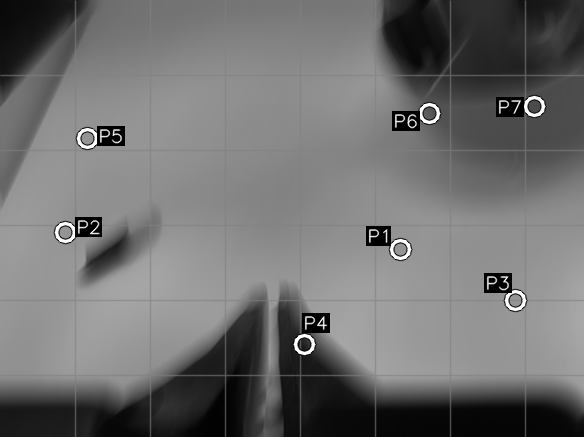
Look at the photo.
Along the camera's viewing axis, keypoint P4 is 11 cm out.
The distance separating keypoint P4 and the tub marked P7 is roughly 22 cm.
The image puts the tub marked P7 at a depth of 26 cm.
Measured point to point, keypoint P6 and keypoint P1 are 10 cm apart.
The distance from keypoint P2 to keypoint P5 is 14 cm.
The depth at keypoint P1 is 35 cm.
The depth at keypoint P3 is 29 cm.
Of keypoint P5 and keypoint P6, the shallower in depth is keypoint P6.
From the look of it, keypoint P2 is 59 cm from the camera.
